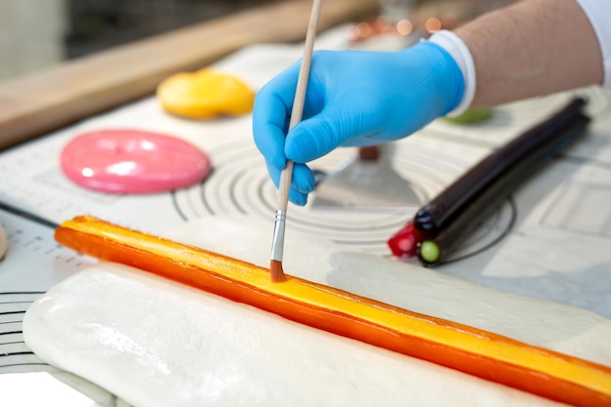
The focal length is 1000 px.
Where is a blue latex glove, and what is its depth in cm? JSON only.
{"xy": [352, 105], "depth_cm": 64.7}
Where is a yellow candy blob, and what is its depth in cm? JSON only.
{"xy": [205, 95], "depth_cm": 91.0}
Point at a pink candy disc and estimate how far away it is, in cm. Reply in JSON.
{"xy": [133, 162], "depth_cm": 77.8}
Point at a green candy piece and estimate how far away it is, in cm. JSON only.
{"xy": [471, 116], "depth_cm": 94.9}
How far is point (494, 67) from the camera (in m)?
0.726
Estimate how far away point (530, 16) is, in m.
0.731
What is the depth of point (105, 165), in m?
0.776
